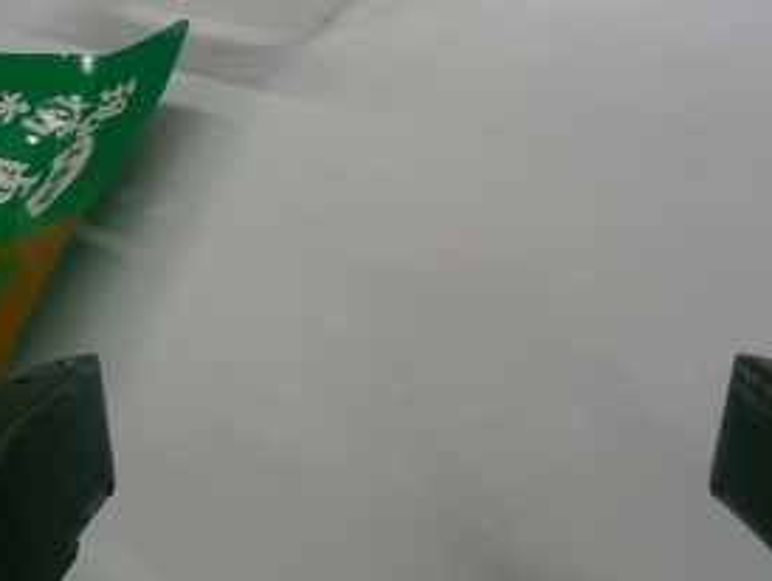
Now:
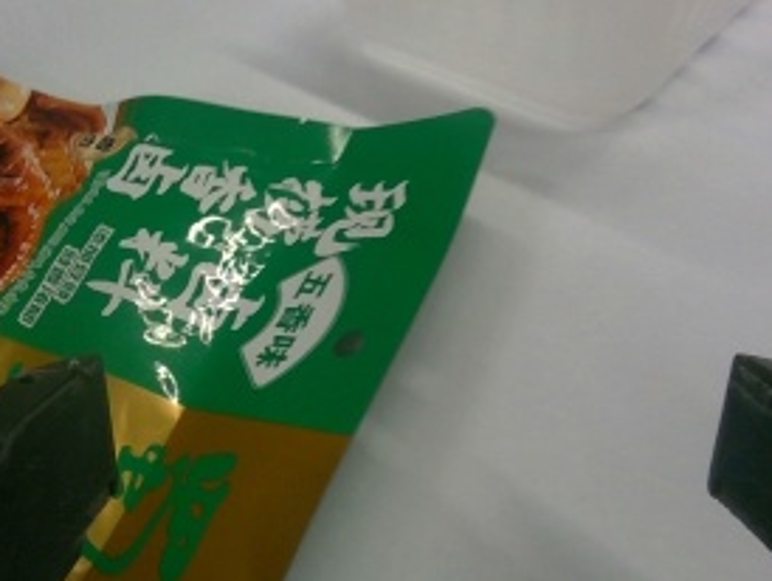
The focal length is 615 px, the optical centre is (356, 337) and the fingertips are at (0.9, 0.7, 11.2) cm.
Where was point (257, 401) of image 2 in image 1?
[33, 224]
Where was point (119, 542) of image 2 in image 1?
out of view
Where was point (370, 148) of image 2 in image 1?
[114, 64]
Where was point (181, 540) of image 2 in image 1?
out of view
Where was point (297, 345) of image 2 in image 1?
[59, 187]
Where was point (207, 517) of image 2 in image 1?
[1, 296]
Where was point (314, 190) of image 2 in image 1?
[76, 101]
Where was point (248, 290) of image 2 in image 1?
[29, 171]
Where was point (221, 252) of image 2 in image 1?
[5, 149]
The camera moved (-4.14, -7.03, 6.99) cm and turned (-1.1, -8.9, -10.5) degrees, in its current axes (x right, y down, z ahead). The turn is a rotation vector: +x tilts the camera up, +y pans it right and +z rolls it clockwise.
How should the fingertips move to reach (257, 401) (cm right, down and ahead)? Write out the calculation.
In image 1: (33, 224)
Lens distortion: small
Corrected for the turn = (33, 224) rotated by (1.1, 8.9, 10.5) degrees = (170, 174)
Disparity in y = 174 − 401 = -227 px
Pixels from centre = 174 − 337 = -163 px
Depth = (focal length × move down − pixels from centre × move ahead) ÷ disparity = (615 × (-7.03) − (-163) × 6.99) ÷ (-227) = (-4323.45 − (-1139.37)) ÷ (-227) = -3184.08 ÷ (-227) = 14.0 cm
Right of the camera = (x − centre x) × depth ÷ focal length = (257 − 356) × 14.0 ÷ 615 = -2.3 cm
Down from the camera = (y − centre y) × depth ÷ focal length = (401 − 337) × 14.0 ÷ 615 = 1.5 cm
From the fingertips = (right, down, depth) − fingertips = (-2.3, 1.5, 14.0) − (0.9, 0.7, 11.2) = (-3.2, 0.8, 2.8) cm
Between the fingers? no
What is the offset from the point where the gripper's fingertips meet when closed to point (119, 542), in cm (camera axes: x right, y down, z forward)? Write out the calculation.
In image 1: out of view, so can't triangulate
Depth ≈ 13.3 cm
Right of the camera = (x − centre x) × depth ÷ focal length = (119 − 356) × 13.3 ÷ 615 = -5.1 cm
Down from the camera = (y − centre y) × depth ÷ focal length = (542 − 337) × 13.3 ÷ 615 = 4.4 cm
From the fingertips = (right, down, depth) − fingertips = (-5.1, 4.4, 13.3) − (0.9, 0.7, 11.2) = (-6.0, 3.7, 2.1) cm
Between the fingers? no
